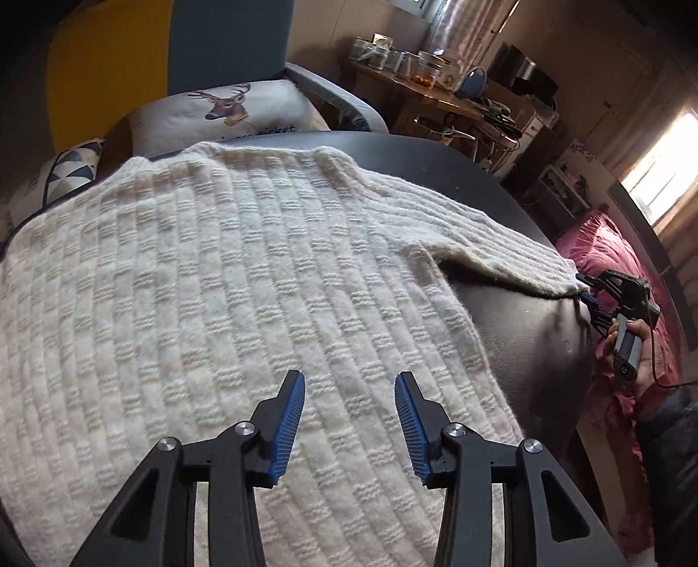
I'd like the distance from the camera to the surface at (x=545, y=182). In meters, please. roughly 1.631 m
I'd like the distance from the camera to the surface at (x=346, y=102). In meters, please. roughly 0.496 m
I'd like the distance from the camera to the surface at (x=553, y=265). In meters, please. roughly 0.358 m
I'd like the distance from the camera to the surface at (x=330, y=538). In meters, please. roughly 0.113 m
